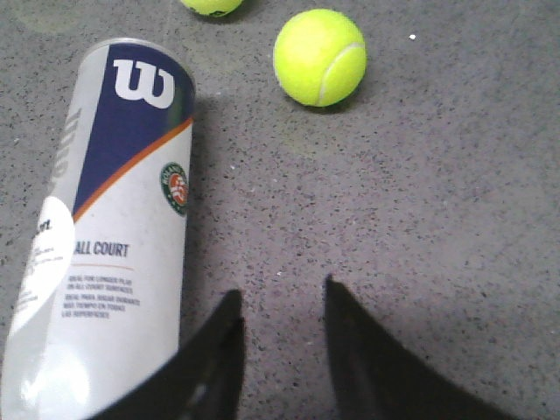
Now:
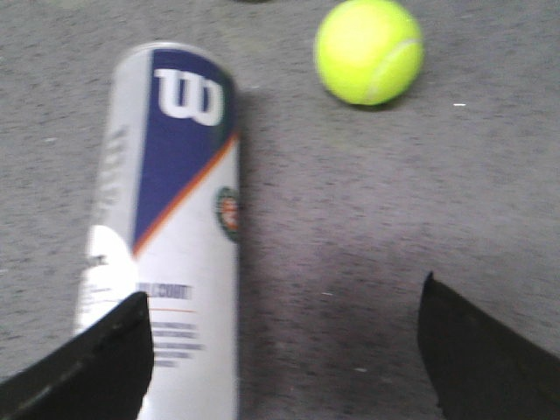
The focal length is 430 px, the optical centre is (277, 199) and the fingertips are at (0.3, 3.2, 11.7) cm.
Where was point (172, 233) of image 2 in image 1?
[114, 198]
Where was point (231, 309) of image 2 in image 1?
[173, 273]
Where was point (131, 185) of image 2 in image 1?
[78, 158]
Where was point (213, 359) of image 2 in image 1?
[149, 314]
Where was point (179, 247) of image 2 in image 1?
[120, 210]
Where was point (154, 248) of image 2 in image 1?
[95, 210]
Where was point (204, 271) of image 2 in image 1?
[144, 233]
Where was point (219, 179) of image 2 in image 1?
[169, 157]
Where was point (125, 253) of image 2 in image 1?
[67, 216]
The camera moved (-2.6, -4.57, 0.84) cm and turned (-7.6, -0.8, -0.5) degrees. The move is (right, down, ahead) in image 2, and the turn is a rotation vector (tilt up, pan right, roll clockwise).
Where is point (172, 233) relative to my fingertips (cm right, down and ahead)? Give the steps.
Same point in image 1: (114, 198)
Lens distortion: small
Without the rotation = (114, 198) rotated by (7.6, 0.8, 0.5) degrees = (120, 139)
Shift in y = 139 - 233 = -94 px
Pixels from centre = 139 - 199 = -60 px
Depth = (focal length * move down - pixels from centre * move ahead) / shift = (430 * (-4.57) - (-60) * 0.84) / (-94) = (-1965.1 - (-50.4)) / (-94) = -1914.7 / (-94) = 20.4 cm
Right of the camera = (x - centre x) * depth / focal length = (172 - 277) * 20.4 / 430 = -5.0 cm
Down from the camera = (y - centre y) * depth / focal length = (233 - 199) * 20.4 / 430 = 1.6 cm
From the fingertips = (right, down, depth) - fingertips = (-5.0, 1.6, 20.4) - (0.3, 3.2, 11.7) = (-5.3, -1.6, 8.7) cm
Between the fingers? no
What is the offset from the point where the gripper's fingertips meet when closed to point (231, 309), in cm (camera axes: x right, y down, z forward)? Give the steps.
Same point in image 1: (173, 273)
Lens distortion: small
Without the rotation = (173, 273) rotated by (7.6, 0.8, 0.5) degrees = (180, 214)
Shift in y = 214 - 309 = -95 px
Pixels from centre = 214 - 199 = 15 px
Depth = (focal length * move down - pixels from centre * move ahead) / shift = (430 * (-4.57) - 15 * 0.84) / (-95) = (-1965.1 - 12.6) / (-95) = -1977.7 / (-95) = 20.8 cm
Right of the camera = (x - centre x) * depth / focal length = (231 - 277) * 20.8 / 430 = -2.2 cm
Down from the camera = (y - centre y) * depth / focal length = (309 - 199) * 20.8 / 430 = 5.3 cm
From the fingertips = (right, down, depth) - fingertips = (-2.2, 5.3, 20.8) - (0.3, 3.2, 11.7) = (-2.5, 2.1, 9.1) cm
Between the fingers? no
